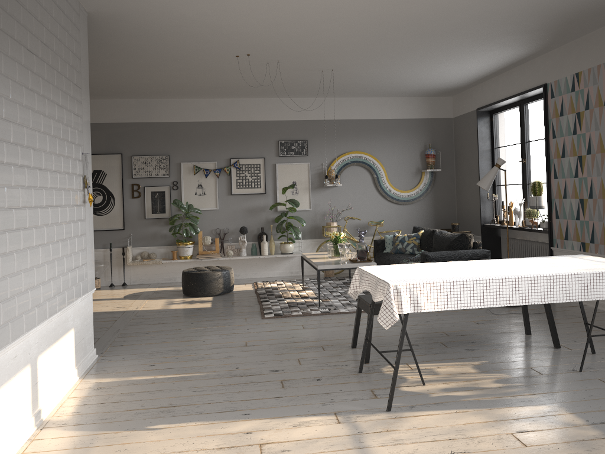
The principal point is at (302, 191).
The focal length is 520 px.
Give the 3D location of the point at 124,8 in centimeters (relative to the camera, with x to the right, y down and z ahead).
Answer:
(-153, -158, 451)

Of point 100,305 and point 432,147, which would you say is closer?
point 100,305

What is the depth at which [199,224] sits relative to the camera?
8.61m

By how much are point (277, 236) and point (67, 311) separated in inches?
202

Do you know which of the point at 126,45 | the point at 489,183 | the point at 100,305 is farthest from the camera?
the point at 100,305

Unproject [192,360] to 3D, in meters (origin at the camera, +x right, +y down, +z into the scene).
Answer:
(-0.91, 1.40, 4.32)

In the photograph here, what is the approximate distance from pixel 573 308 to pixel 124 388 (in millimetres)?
4670

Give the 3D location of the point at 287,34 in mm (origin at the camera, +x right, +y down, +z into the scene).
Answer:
(-155, -1612, 5383)

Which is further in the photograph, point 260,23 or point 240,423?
point 260,23

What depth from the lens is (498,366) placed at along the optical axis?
3.92 metres

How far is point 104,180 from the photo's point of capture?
8.40 meters

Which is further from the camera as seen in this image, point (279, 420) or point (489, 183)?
point (489, 183)

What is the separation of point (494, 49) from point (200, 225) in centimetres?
515

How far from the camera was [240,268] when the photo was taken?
869cm

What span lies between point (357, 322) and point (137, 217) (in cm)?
512

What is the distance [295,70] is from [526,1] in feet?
10.1

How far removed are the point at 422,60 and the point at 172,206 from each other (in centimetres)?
454

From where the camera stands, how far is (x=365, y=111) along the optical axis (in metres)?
9.02

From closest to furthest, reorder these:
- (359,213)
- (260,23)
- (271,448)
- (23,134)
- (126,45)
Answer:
(271,448) < (23,134) < (260,23) < (126,45) < (359,213)

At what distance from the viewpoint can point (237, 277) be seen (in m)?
8.67

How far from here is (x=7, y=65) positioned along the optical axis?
2861 mm

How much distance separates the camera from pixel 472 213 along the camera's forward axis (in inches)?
339

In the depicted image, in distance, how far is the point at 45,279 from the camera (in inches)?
131
